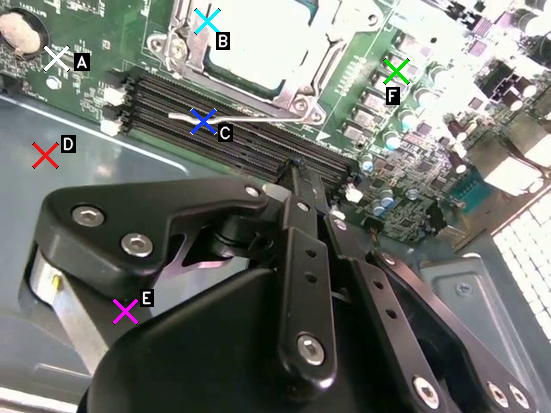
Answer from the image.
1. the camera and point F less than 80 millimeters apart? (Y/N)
N
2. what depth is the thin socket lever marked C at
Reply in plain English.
I'd estimate 203 millimeters.
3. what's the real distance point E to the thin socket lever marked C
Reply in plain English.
About 152 millimeters, straight-line.
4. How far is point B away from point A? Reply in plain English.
They're about 93 millimeters apart.
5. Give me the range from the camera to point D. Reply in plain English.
That's 183 millimeters.
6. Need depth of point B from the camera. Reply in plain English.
Point B sits about 163 millimeters away.
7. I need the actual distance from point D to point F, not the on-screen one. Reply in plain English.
It's about 191 millimeters.
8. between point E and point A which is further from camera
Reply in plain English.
Point A is deeper.
